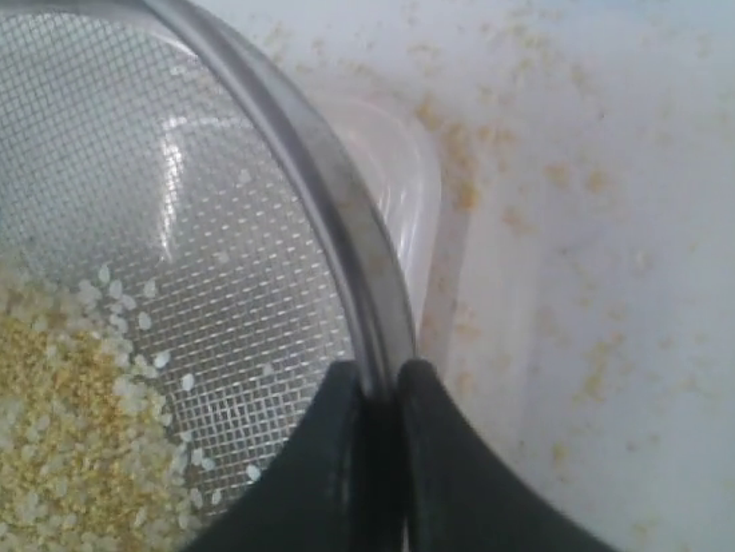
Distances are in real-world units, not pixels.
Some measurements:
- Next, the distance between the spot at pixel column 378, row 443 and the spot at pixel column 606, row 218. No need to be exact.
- As the crow flies, the spot at pixel column 378, row 443 to the spot at pixel column 606, row 218 is 11 centimetres.
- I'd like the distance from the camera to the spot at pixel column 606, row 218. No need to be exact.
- The z-distance from the camera to the spot at pixel column 606, row 218 is 18 centimetres.
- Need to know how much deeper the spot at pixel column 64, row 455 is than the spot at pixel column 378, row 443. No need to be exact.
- Relative to the spot at pixel column 378, row 443, the spot at pixel column 64, row 455 is further back by 6 centimetres.
